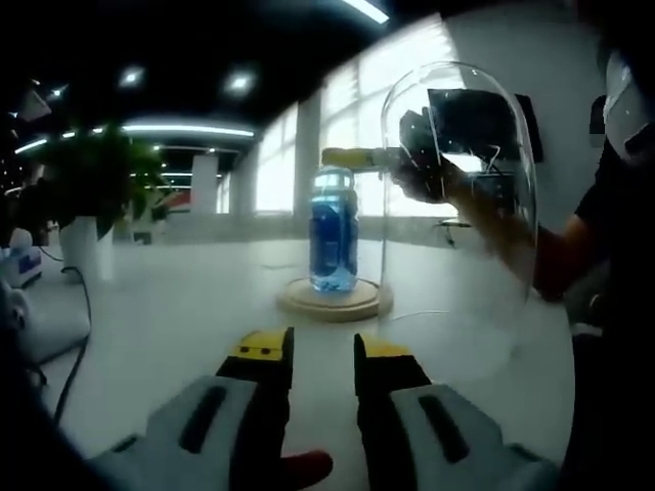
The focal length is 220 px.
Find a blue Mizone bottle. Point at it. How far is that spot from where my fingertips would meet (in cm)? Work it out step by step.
Where the fingertips would meet: pixel (329, 322), depth ≈ 12.4 cm
Blue Mizone bottle: pixel (333, 224), depth ≈ 29.3 cm
Forward = object depth − fingertip depth = 29.3 − 12.4 = 16.9 cm
Right of the fingertips ≈ 0.2 cm
Down from the fingertips ≈ -7.0 cm
Straight-line distance = √(forward² + right² + down²) = √(16.9² + 0.2² + (-7.0)²) = 18.3 cm
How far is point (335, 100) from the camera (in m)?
2.262
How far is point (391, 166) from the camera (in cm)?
29.5
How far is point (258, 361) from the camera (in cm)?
7.8
